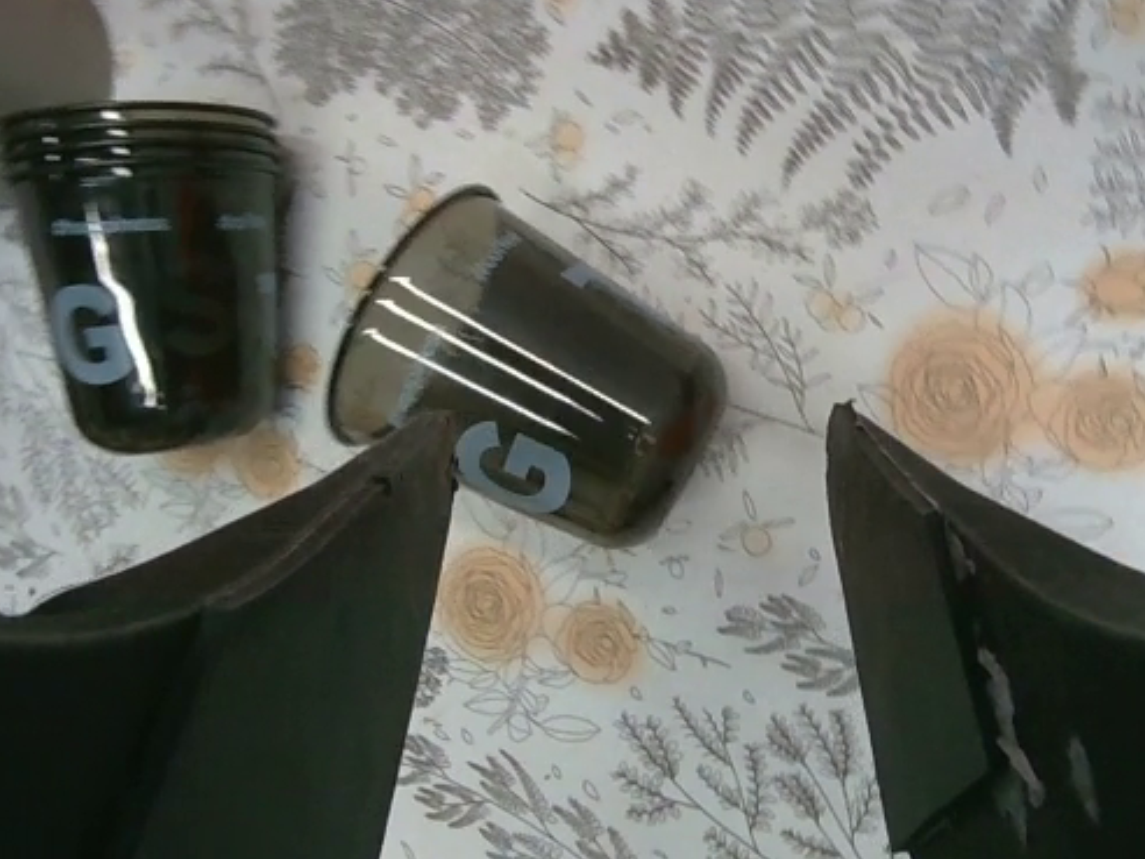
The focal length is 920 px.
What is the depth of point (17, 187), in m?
0.28
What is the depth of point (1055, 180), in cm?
26.7
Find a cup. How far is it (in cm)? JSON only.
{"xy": [587, 399], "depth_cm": 23.7}
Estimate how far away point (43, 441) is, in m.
0.39
